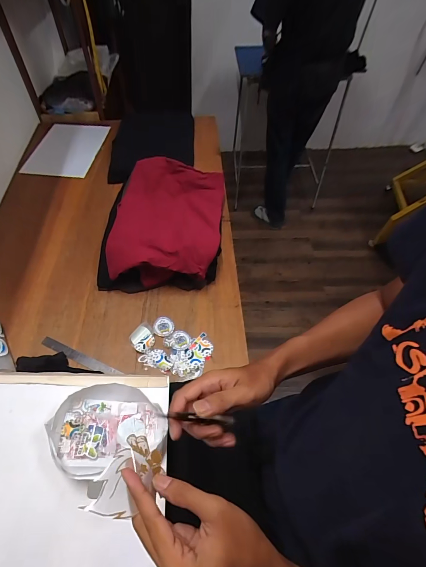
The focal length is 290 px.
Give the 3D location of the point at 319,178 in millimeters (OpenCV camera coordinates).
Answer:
(843, -821, 2723)

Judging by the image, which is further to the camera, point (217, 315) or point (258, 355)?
point (258, 355)

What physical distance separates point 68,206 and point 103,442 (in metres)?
0.959

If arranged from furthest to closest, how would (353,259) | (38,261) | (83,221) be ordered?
(353,259) > (83,221) > (38,261)

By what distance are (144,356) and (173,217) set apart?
0.491 metres

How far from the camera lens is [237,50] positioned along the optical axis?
2.277m

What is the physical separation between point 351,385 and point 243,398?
13.0 centimetres

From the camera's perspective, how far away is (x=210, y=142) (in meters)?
1.399

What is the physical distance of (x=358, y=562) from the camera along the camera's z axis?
0.896 ft

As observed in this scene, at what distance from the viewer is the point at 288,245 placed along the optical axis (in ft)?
7.418

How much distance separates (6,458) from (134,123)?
153.9cm

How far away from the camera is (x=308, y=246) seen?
2278 mm

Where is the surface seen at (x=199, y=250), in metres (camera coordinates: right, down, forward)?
(-0.049, -0.087, 0.898)

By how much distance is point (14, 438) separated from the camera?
452 millimetres

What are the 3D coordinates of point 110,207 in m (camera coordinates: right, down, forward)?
(-0.416, -0.288, 1.178)

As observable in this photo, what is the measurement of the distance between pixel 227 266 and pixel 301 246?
1422mm

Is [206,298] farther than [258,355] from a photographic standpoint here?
No

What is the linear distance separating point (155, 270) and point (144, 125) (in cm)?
103.6

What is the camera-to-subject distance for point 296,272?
2.108 metres

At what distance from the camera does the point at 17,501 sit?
0.391 m

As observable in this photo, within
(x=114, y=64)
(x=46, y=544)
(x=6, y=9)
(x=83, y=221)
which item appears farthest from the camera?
(x=114, y=64)

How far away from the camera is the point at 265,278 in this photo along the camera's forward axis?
2.030m

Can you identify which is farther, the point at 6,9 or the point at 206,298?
the point at 6,9
